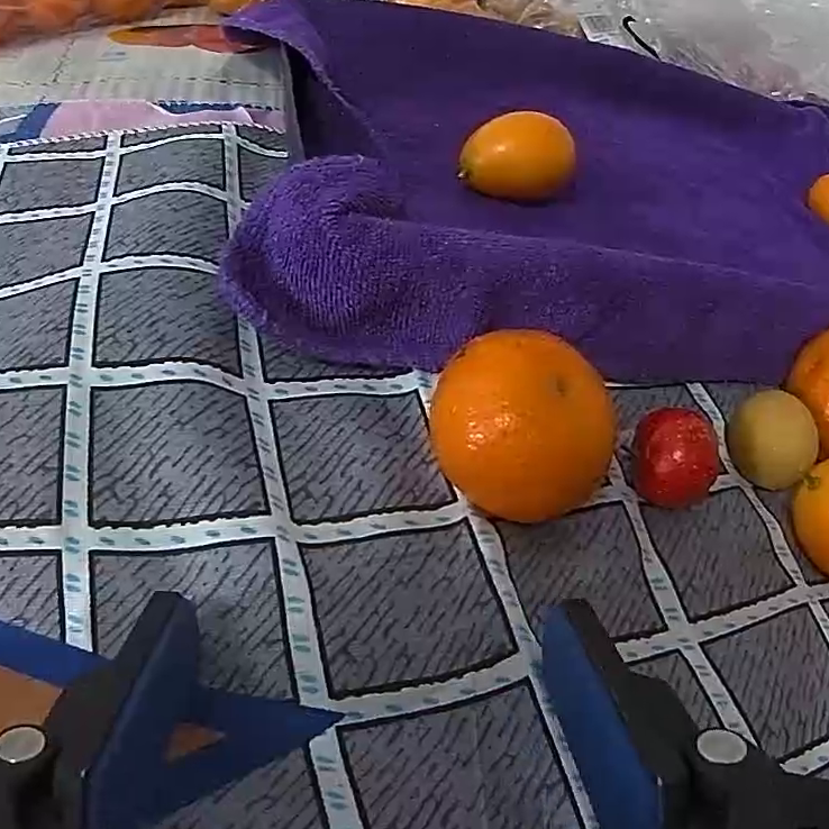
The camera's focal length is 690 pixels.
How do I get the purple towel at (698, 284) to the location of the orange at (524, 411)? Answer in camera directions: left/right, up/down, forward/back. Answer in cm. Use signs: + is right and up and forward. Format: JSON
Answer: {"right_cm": -5.6, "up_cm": -3.5, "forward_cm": -3.3}
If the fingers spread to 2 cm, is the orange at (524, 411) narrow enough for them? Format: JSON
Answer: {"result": false}
